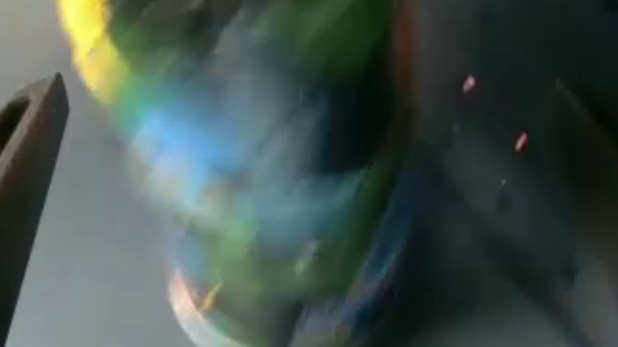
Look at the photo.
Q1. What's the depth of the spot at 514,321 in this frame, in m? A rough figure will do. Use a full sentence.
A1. The estimated depth of the spot at 514,321 from the camera is 0.20 meters.

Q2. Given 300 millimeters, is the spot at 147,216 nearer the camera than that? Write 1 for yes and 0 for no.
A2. 1

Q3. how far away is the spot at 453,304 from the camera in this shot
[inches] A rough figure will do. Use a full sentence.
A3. From where the picture was taken, the spot at 453,304 is about 8 inches away.

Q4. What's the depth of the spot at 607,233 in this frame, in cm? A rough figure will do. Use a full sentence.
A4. In this image, the depth of the spot at 607,233 is roughly 10 centimeters.

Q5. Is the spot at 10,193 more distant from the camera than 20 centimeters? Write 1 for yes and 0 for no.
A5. 0

